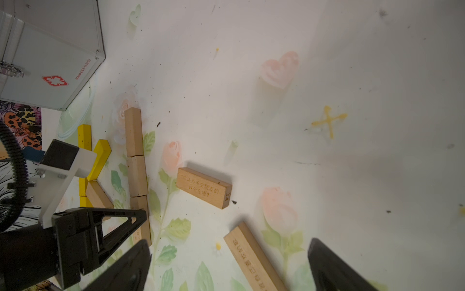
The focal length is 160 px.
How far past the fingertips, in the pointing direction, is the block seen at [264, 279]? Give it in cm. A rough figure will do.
That'd be 3 centimeters.
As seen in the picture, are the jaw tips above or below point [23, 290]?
In the picture, the jaw tips are above point [23, 290].
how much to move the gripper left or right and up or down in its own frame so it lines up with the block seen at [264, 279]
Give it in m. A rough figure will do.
Go 0.03 meters right and 0.08 meters down.
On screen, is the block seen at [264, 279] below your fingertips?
Yes.
